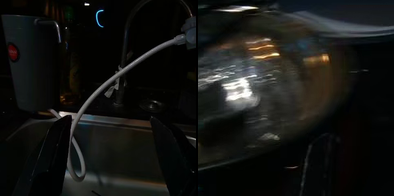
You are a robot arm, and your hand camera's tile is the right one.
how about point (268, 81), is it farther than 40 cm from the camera no
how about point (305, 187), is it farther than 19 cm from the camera no
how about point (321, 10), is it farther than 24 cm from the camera yes
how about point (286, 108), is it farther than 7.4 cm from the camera yes
